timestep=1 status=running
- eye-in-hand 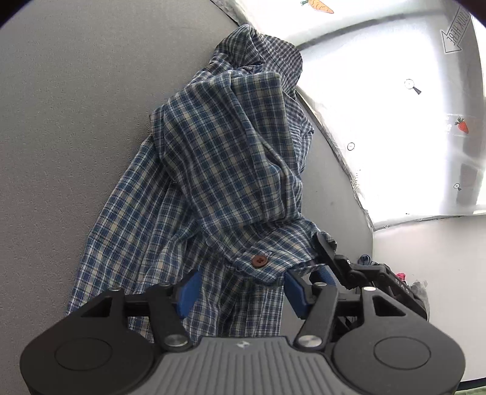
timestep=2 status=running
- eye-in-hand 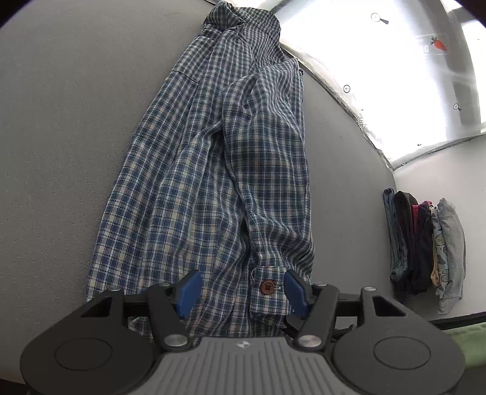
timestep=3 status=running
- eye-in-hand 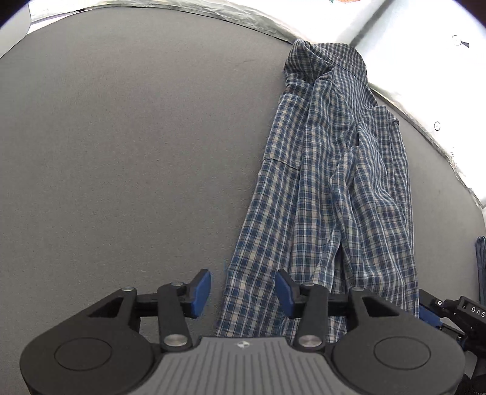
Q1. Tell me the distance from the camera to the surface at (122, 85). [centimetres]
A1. 20.8 cm

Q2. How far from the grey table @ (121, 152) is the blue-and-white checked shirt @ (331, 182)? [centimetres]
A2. 20.7 cm

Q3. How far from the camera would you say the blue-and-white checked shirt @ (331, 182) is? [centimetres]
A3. 21.6 cm

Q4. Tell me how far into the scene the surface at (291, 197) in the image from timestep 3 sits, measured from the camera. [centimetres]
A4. 21.4 cm

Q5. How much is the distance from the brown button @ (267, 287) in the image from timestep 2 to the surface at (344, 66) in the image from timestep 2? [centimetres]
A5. 67.6 cm

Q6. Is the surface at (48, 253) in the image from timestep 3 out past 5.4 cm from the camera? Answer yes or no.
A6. yes

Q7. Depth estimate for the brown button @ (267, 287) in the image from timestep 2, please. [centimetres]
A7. 21.5 cm

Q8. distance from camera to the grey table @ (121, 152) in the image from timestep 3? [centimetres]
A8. 18.3 cm

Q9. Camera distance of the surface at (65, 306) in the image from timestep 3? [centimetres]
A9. 12.7 cm

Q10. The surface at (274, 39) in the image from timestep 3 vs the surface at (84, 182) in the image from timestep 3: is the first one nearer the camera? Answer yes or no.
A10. no

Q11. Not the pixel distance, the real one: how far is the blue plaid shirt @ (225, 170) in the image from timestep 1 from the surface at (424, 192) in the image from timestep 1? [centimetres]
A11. 84.9 cm

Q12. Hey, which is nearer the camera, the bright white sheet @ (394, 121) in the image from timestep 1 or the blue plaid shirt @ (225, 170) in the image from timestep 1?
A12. the blue plaid shirt

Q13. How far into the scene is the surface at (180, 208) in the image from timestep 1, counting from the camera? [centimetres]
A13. 20.0 cm

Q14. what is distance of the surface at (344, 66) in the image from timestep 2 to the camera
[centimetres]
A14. 51.6 cm

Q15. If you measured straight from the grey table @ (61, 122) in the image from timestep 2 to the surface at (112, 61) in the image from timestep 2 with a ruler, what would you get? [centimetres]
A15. 10.9 cm

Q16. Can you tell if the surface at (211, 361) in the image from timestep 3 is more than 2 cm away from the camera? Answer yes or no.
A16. yes

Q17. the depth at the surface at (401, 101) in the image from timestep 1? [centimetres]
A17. 39.3 cm

